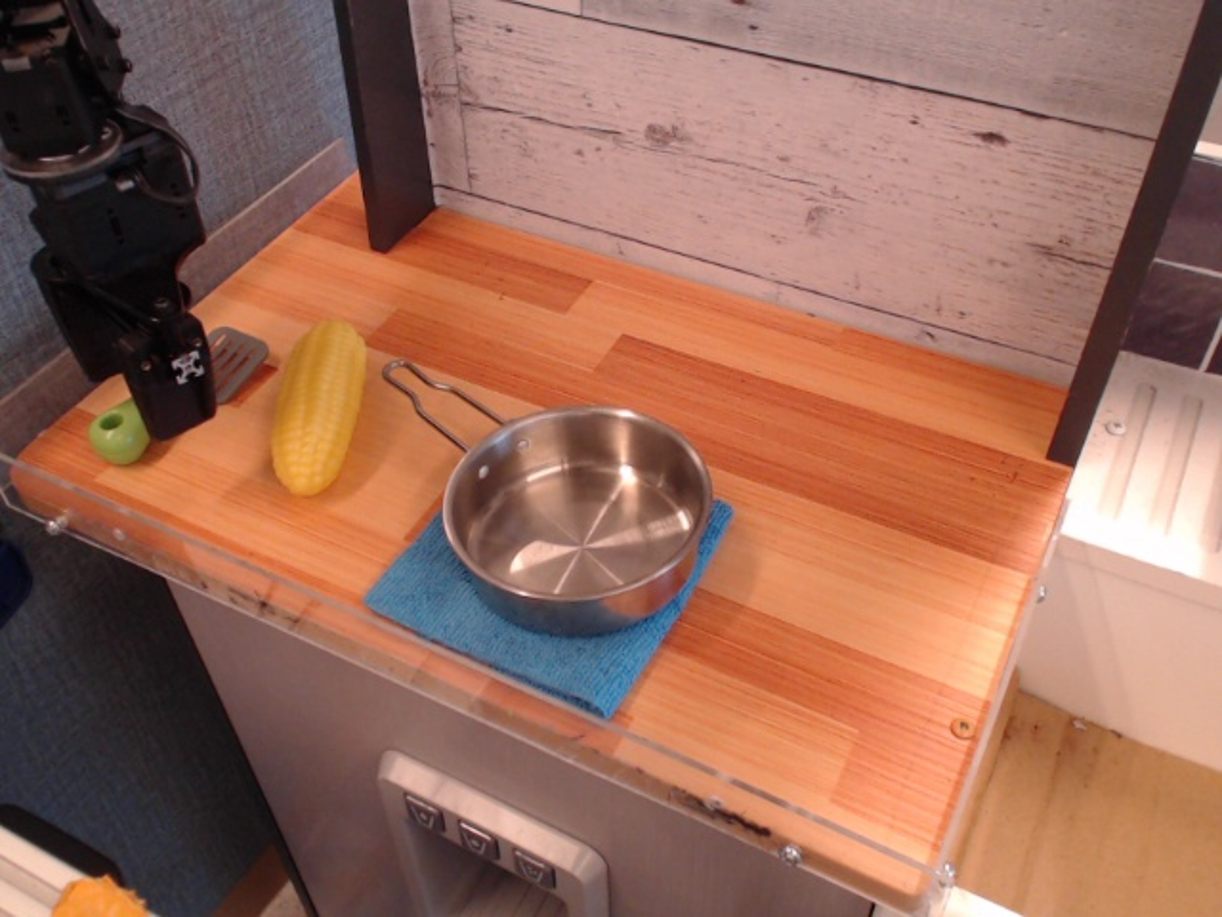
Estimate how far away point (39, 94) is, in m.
0.368
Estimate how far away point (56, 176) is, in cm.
37.8
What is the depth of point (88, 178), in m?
0.389
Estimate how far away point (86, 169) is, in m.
0.381
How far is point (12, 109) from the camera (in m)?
0.370
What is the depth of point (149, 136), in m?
0.398
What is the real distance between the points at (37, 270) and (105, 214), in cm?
6.4
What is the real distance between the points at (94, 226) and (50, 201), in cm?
1.5
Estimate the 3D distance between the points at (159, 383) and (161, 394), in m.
0.015
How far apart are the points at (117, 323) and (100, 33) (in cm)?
10.3
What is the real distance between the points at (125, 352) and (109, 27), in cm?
10.9
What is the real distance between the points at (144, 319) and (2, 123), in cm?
7.6
